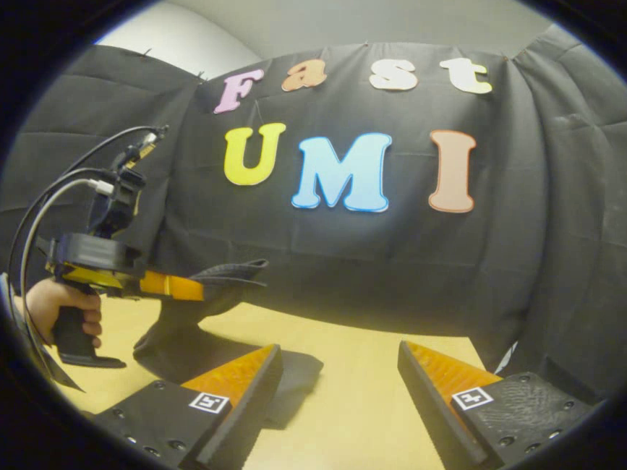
Q1. what depth is the surface at column 377, row 220 at
A1. 30.2 inches.

Q2. Estimate depth: the surface at column 487, row 340.
A2. The camera is 23.3 inches from the surface at column 487, row 340.

Q3. distance camera the surface at column 328, row 382
A3. Somewhere near 14.9 inches.

Q4. Of the two, the surface at column 168, row 240 and the surface at column 369, row 171, which one is farther back?
A4. The surface at column 168, row 240 is further away.

Q5. what is distance of the surface at column 187, row 186 to the camera
A5. About 48.2 inches from the camera.

Q6. the depth at the surface at column 285, row 398?
A6. It's roughly 12.5 inches from the lens.

Q7. I'd like to know the distance between the surface at column 285, row 398 and the surface at column 328, row 382.
A7. 4.0 inches or so.

